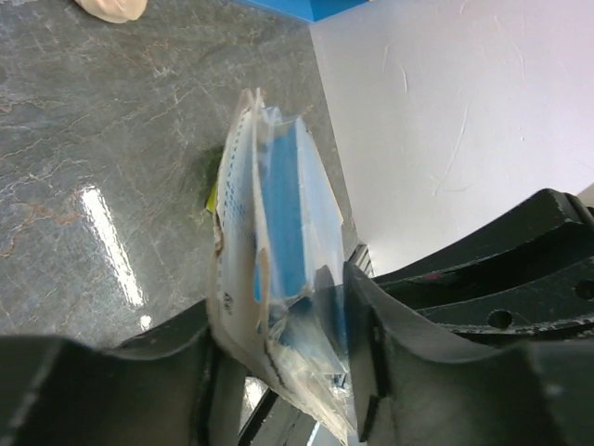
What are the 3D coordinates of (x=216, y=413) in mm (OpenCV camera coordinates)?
(-18, 40, 76)

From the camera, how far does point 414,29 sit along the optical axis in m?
0.712

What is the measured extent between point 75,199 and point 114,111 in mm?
90

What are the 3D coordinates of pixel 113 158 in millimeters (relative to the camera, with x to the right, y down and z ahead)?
(-163, -57, 312)

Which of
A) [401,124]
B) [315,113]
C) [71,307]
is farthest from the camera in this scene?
[401,124]

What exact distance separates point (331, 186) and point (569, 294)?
635 millimetres

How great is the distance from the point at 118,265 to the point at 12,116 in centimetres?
13.1

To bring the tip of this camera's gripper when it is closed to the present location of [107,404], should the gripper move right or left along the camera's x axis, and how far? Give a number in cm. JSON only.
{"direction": "left", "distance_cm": 2.1}

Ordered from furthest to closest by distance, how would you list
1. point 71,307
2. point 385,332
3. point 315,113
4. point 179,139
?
1. point 315,113
2. point 179,139
3. point 71,307
4. point 385,332

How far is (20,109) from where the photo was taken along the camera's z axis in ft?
0.823

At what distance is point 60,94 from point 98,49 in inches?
2.43

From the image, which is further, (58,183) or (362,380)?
(58,183)

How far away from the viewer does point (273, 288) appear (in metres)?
0.094

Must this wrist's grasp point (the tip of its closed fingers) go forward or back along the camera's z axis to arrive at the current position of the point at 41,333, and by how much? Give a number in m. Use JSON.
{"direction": "forward", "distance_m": 0.098}

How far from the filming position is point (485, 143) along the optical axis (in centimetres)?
74.3

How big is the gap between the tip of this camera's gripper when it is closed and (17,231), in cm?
21.1

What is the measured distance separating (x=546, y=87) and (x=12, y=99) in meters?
0.799

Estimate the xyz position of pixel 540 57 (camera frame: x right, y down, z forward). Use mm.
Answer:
(436, -306, 658)

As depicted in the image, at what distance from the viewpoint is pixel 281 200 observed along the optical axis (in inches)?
4.27

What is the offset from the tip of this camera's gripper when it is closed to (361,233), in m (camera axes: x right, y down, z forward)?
(0.150, 0.005, 0.764)

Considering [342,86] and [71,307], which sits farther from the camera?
[342,86]

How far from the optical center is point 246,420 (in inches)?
17.14

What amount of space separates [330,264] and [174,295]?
0.270 m

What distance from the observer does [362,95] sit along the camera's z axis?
0.787m

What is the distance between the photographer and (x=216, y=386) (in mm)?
76

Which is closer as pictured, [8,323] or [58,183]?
[8,323]

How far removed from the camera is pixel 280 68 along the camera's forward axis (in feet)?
2.019
